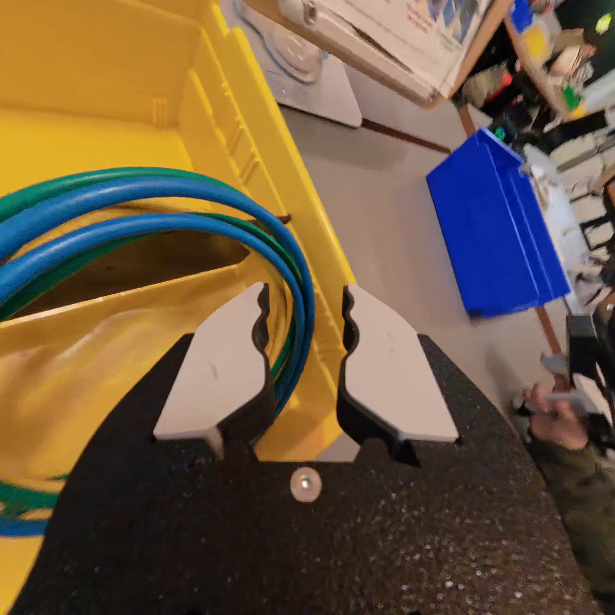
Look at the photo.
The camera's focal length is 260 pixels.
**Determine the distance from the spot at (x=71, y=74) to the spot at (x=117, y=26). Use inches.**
Roughly 1.7 inches in a straight line.

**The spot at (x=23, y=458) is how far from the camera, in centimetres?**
Its depth is about 13.2 centimetres.

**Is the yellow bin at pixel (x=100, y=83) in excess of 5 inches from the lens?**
yes

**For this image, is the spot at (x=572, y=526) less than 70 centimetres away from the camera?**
yes

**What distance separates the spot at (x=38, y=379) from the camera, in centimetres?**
Estimated at 14.1 centimetres.

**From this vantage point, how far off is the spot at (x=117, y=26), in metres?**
Looks like 0.151 metres.

